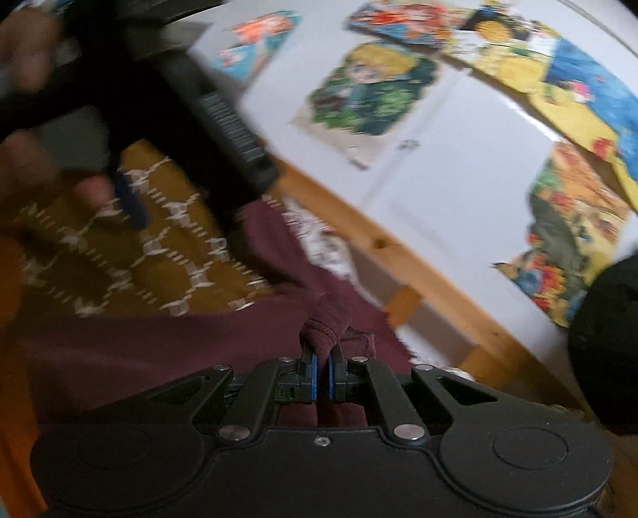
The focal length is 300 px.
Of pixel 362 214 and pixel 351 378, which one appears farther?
pixel 362 214

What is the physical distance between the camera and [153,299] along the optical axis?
9.79 inches

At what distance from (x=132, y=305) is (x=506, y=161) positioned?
2.219 feet

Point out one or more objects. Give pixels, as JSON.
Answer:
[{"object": "maroon garment", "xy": [327, 318]}]

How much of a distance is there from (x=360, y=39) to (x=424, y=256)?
0.600 metres

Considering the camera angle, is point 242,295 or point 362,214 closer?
point 242,295

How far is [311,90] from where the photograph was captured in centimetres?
65.2

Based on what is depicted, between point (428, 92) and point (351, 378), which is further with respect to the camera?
point (428, 92)

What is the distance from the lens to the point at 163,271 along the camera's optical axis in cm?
28.0

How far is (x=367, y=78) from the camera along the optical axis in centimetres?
60.6

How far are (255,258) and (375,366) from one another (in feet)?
1.042

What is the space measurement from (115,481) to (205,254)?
0.345 m

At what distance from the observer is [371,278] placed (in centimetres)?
55.5

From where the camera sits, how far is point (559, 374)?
0.459m

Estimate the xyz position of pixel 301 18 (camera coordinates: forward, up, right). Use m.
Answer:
(0.669, 0.796, -0.071)

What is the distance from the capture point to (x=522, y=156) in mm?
499

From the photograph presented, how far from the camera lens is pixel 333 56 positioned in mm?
634

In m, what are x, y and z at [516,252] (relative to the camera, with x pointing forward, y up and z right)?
(0.510, 0.046, 0.385)
